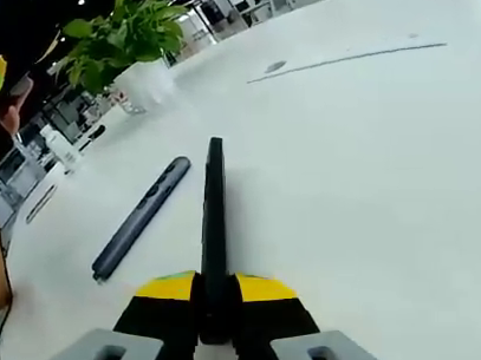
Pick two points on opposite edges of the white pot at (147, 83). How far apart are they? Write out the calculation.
Actual span ≈ 14.2 cm
Edge pixels: (127, 99), (167, 67)
Span in pixels = √((167 − 127)² + (99 − 67)²) = 51 px
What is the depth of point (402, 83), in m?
0.159
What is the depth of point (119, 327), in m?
0.061
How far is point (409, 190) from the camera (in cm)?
10.0
